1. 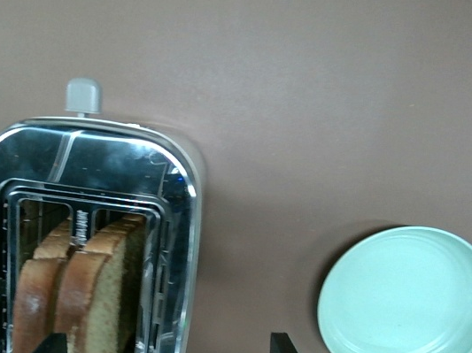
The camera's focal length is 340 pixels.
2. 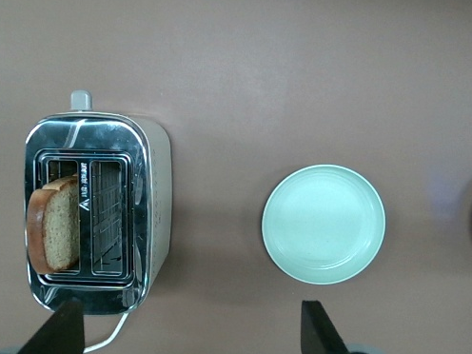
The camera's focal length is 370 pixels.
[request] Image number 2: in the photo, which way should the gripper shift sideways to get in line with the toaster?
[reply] left
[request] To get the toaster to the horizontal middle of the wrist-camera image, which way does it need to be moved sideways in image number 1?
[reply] right
